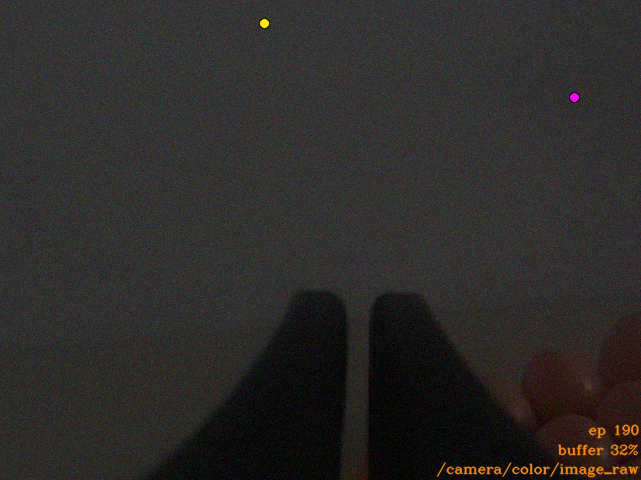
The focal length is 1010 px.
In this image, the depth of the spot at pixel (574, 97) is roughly 0.66 m.
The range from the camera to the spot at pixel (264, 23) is 0.64 m.
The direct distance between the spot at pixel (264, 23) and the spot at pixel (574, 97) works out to 0.21 m.
